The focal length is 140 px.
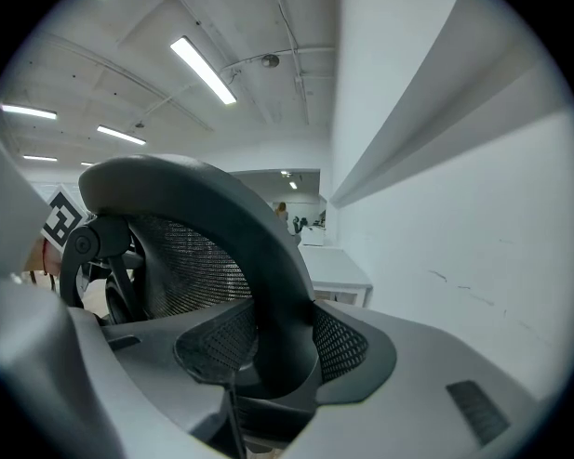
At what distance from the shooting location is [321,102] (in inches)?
73.86

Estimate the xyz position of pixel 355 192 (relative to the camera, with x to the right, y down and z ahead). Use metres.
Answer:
(0.690, -0.368, 1.308)

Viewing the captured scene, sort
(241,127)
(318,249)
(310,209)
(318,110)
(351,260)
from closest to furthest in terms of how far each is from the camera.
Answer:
(351,260) < (318,249) < (318,110) < (241,127) < (310,209)

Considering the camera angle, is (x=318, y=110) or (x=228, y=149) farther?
(x=228, y=149)

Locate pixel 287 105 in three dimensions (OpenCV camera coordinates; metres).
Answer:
(0.028, -2.406, 2.202)

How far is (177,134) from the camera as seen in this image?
320.3cm

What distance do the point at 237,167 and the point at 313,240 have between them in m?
2.383

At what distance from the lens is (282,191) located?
19.708 feet

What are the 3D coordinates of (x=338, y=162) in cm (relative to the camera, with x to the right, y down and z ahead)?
(60.2, -79.2, 151.1)

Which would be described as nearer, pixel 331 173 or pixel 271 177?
pixel 331 173

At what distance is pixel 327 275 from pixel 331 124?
237.1cm

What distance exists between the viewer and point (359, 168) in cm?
83.5

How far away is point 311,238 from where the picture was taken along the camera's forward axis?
6.238 feet

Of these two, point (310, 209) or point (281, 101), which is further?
point (310, 209)

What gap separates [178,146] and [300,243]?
15.489ft

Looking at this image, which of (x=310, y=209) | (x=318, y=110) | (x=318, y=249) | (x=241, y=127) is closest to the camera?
(x=318, y=249)

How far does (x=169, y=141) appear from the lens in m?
3.293

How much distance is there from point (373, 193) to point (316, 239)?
1.103m

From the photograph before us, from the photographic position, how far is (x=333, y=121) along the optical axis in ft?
5.729

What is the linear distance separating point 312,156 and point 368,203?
205.3 cm

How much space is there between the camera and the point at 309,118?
93.16 inches

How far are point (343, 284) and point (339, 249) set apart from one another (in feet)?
3.358

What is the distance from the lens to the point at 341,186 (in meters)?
1.338
